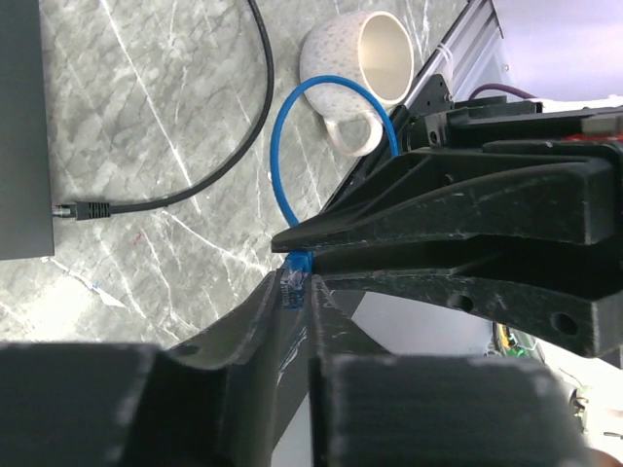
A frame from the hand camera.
foreground pick, pixel 130,392 vs pixel 487,326 = Pixel 130,392
pixel 419,210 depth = 13 centimetres
farther from viewpoint pixel 462,230 vs pixel 570,233 = Pixel 462,230
range pixel 562,32 to pixel 462,230 = 64 centimetres
distance camera to pixel 562,32 = 57 centimetres
